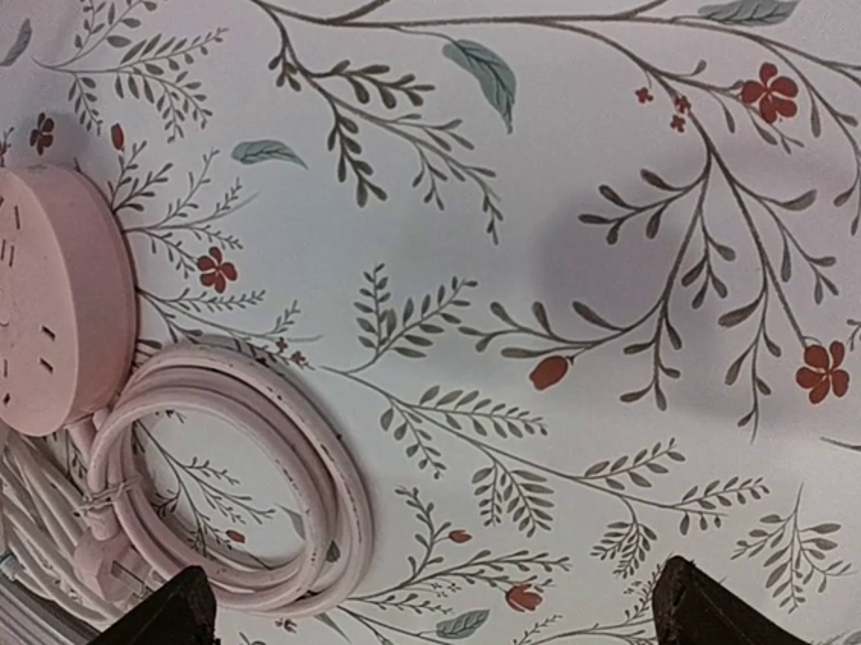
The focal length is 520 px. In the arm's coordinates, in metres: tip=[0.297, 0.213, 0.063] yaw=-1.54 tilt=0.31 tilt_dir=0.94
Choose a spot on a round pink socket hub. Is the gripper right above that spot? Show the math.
Round pink socket hub: pixel (41, 312)
Spot straight below the gripper: (479, 469)
Gap right in the image ≈ -0.135 m
Gap up in the image ≈ 0.049 m
Image right, in the arm's axes = (cos(yaw), sin(yaw)) = (cos(-1.54), sin(-1.54)) = (0.031, -1.000)
Image up, in the arm's axes = (-sin(yaw), cos(yaw)) = (1.000, 0.031)
Move = gap right × image right + gap up × image up = -0.135 × (0.031, -1.000) + 0.049 × (1.000, 0.031) = (0.045, 0.137) m
New position = tip + move = (0.297, 0.213) + (0.045, 0.137) = (0.342, 0.350) m
Distance to move = √(0.045² + 0.137²) = 0.144 m
Lined up (within 0.02 m)? 0.144 ≥ 0.02, so no
